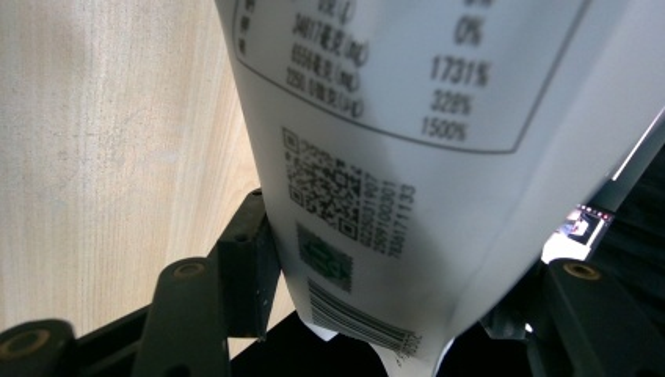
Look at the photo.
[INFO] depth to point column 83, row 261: 7.0 inches
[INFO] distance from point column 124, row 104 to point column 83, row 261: 3.4 inches
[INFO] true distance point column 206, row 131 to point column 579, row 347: 7.9 inches
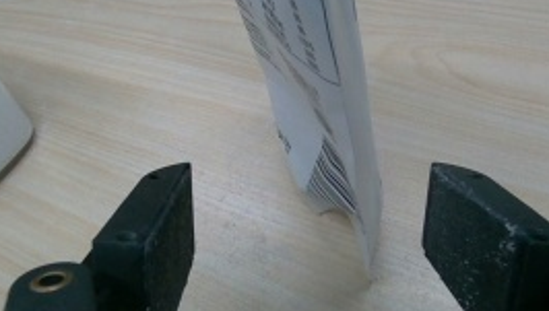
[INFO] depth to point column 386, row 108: 8.0 inches
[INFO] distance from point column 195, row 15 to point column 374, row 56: 4.6 inches
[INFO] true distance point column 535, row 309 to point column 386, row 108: 5.5 inches
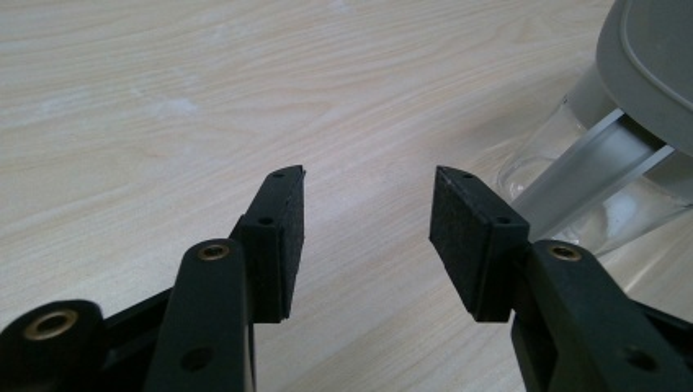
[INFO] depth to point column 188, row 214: 7.0 inches
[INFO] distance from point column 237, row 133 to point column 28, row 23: 6.5 inches
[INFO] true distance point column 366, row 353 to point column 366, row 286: 1.2 inches
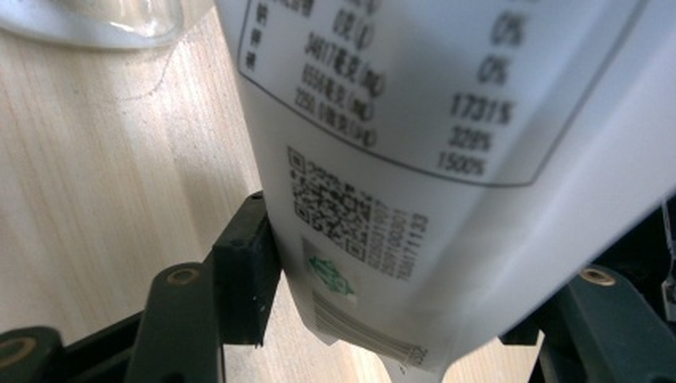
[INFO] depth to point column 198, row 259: 5.5 inches
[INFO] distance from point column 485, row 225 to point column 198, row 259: 4.8 inches
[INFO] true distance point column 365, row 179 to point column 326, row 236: 0.7 inches
